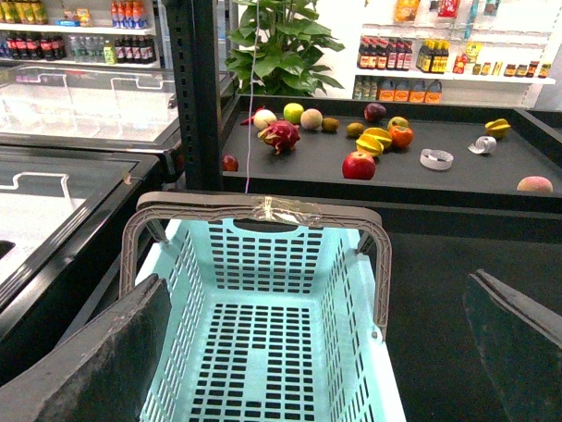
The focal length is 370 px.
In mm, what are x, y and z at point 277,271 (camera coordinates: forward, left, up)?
(668, 6, -109)

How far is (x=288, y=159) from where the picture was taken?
124.0 centimetres

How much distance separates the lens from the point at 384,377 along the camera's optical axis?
364 mm

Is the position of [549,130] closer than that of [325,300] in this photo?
No

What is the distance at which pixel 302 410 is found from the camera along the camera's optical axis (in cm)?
51.7

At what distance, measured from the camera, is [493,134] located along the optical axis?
144.6 cm

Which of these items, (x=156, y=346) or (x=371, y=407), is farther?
(x=371, y=407)

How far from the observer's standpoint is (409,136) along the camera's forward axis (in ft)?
4.315

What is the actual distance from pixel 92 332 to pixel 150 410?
0.417 m

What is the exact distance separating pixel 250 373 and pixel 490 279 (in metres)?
0.533

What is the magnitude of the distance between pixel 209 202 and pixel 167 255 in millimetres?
168

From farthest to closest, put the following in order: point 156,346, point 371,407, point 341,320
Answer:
1. point 341,320
2. point 371,407
3. point 156,346

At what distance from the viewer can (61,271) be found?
53.7cm

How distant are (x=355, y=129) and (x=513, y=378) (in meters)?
1.382

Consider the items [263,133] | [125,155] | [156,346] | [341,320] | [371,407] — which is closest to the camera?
[156,346]

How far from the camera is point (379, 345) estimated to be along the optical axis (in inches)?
15.41

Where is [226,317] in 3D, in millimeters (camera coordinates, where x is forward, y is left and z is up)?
(653, 96, -190)

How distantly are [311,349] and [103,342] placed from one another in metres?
0.579

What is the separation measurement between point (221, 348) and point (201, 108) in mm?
503

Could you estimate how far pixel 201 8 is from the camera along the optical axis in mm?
708

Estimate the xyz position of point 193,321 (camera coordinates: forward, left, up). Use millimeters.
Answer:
(607, 145, -183)

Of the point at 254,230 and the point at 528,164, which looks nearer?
the point at 254,230

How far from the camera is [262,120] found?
1331 mm
